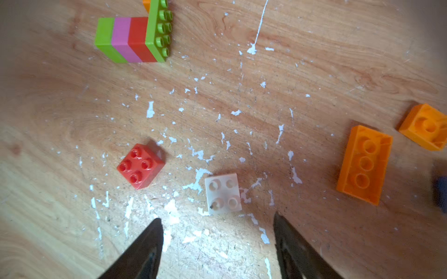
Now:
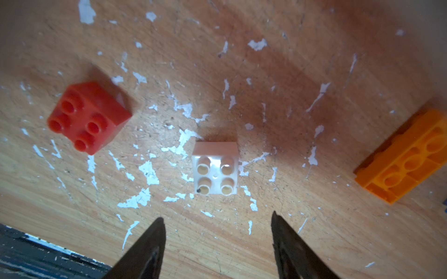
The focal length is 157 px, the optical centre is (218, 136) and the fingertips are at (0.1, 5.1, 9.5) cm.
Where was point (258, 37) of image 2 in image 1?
[235, 109]
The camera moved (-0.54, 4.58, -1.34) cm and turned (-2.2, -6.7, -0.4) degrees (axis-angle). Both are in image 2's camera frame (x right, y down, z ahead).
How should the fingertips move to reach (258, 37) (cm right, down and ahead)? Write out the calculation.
Match in image 1: (235, 109)
Lens distortion: small, but non-square pixels can throw off triangulation
Depth ≈ 10.3 cm
Right of the camera ≈ 2.6 cm
Down from the camera ≈ -6.1 cm
Offset = (right, down, depth) - fingertips = (2.6, -6.1, 10.3) - (0.1, 5.1, 9.5) = (2.5, -11.2, 0.8) cm
Would closing now pinch that exact spot? no
